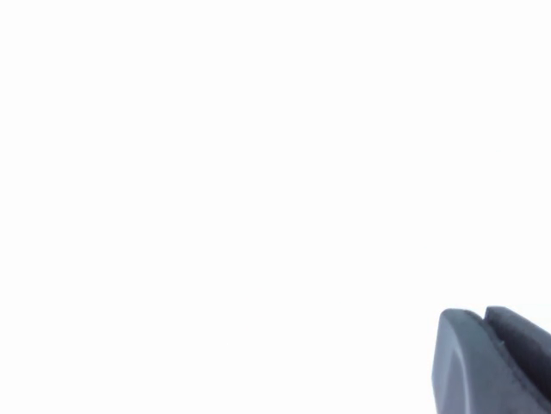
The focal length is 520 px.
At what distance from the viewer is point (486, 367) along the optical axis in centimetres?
8.5

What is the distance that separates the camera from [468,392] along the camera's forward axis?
0.082m

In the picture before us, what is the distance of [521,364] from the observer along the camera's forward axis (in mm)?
91

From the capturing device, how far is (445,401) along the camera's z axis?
104 mm

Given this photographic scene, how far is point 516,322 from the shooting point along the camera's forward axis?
0.102 metres

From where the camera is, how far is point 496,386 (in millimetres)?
80

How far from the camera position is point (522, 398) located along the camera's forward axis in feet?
0.253

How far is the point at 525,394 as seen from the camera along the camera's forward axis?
0.078 metres

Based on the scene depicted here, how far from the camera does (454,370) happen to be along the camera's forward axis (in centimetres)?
9.8
